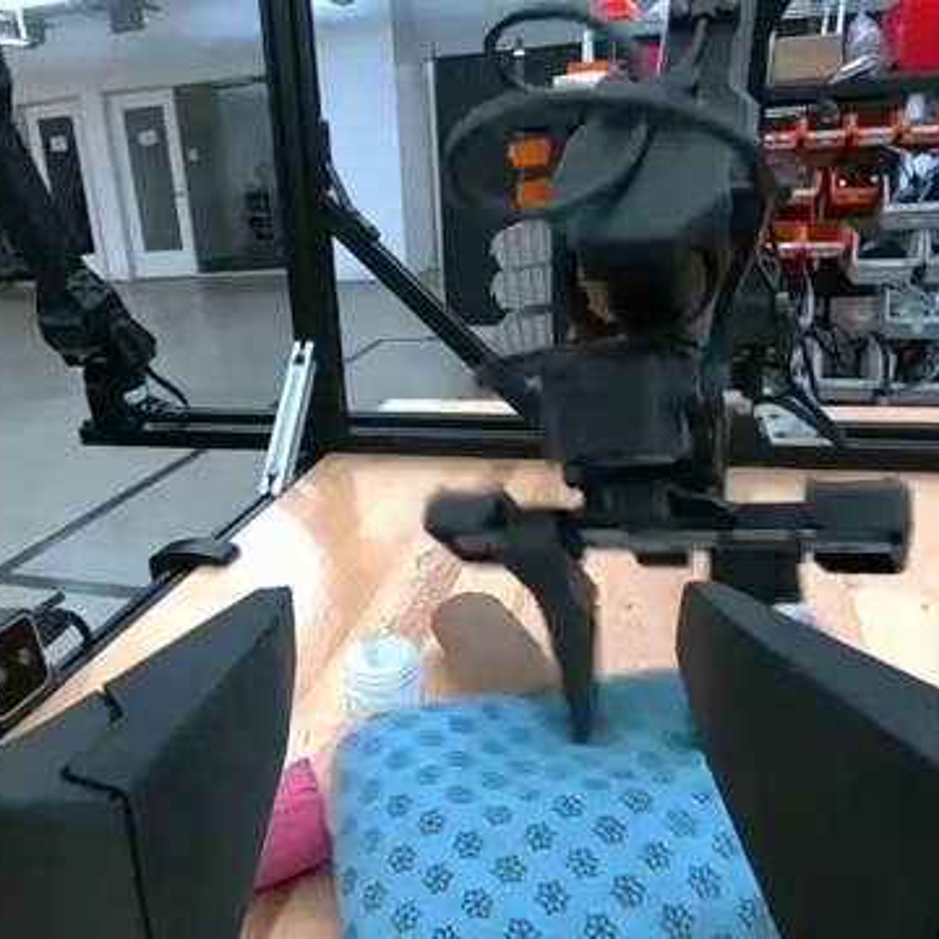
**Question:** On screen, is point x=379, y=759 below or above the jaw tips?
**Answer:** Below

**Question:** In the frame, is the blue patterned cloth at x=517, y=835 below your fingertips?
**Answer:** Yes

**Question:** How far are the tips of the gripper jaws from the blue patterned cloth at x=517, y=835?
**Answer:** Around 7.5 in

